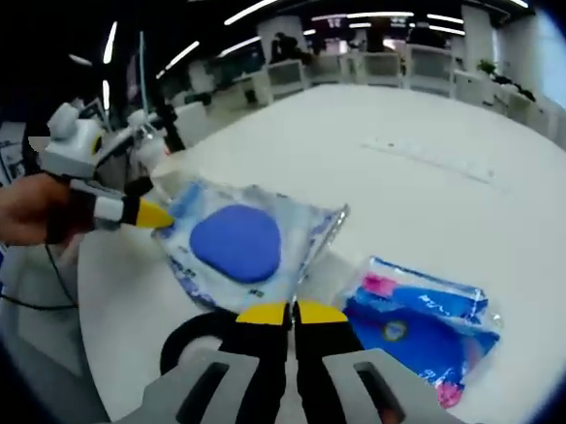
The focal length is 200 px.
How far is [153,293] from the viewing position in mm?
200

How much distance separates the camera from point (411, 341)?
0.107 metres

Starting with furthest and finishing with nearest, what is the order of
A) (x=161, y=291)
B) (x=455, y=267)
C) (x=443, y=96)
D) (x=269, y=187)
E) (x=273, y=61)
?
1. (x=273, y=61)
2. (x=443, y=96)
3. (x=269, y=187)
4. (x=161, y=291)
5. (x=455, y=267)

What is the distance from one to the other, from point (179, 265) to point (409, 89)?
1943 mm

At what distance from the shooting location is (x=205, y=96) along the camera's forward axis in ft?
12.092

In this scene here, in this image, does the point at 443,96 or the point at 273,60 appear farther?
the point at 273,60

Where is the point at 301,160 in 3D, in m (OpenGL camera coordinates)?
(0.032, 0.088, -0.340)

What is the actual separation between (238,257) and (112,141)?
50.3cm

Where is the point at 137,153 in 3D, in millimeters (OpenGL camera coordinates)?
(-248, 99, -275)

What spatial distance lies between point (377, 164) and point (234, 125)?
1.656ft

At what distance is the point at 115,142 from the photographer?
1.182ft

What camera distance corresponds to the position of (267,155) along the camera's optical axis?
384 millimetres

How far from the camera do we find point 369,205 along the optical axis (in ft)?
0.749

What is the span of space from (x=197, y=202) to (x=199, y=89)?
14.795 ft

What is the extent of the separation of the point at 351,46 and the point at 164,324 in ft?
12.556

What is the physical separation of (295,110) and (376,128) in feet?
0.987

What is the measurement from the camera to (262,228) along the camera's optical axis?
7.70 inches

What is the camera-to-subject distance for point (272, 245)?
18.0cm

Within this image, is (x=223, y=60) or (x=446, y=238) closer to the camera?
(x=446, y=238)

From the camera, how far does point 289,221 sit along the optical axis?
0.195 m

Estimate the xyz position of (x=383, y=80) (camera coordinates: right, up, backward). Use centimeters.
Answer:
(108.0, 141.5, -168.8)

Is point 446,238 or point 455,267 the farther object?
point 446,238

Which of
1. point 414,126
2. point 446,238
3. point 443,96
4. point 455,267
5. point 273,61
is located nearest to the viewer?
point 455,267
